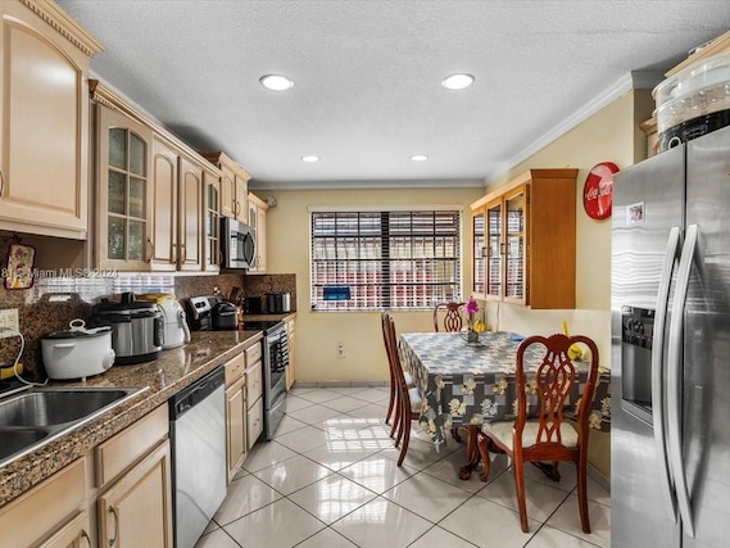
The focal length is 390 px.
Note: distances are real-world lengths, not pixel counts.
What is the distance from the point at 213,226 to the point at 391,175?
216 cm

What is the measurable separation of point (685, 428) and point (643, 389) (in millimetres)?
293

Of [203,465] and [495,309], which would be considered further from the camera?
[495,309]

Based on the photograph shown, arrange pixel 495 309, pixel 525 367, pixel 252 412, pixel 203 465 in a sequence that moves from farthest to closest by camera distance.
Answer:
pixel 495 309 > pixel 252 412 > pixel 525 367 > pixel 203 465

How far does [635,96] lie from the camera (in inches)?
87.2

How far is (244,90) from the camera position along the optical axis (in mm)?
2316

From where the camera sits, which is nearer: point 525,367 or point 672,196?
point 672,196

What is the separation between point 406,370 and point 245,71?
257 cm

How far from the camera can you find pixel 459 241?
486 cm

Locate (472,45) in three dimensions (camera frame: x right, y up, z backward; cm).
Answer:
(51, 109, -188)

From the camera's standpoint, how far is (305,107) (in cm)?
257

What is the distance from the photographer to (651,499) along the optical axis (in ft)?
4.11

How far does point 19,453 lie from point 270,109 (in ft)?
7.35

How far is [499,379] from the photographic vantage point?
227 cm

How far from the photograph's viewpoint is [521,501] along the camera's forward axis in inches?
82.7

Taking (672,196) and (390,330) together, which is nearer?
(672,196)

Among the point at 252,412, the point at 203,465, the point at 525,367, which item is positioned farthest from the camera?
the point at 252,412

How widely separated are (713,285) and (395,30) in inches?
60.9

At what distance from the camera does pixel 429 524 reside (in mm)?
2138

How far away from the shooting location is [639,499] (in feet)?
4.29

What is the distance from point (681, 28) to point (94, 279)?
125 inches

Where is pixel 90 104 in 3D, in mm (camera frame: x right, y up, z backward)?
(-1205, 744, -1731)

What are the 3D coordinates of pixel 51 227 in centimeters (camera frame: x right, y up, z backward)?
(-116, 17, -147)
